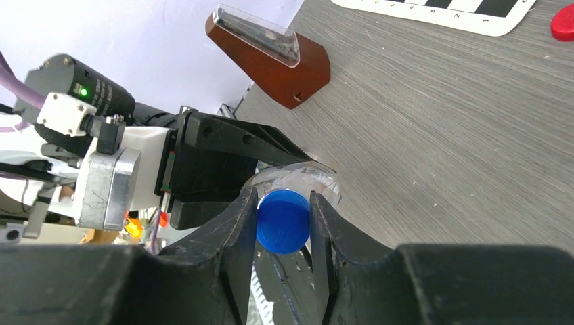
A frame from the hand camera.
Which should be considered farther from the gripper's fingertips, the brown metronome or the bottle?
A: the brown metronome B: the bottle
A
Is the brown metronome supposed to come closer to the camera or go farther from the camera to get to the blue cap at pixel 283,210?
A: farther B: closer
B
Considering only the vertical axis of the image, is the blue cap at pixel 283,210 down or up from the brown metronome?
A: down B: up
A
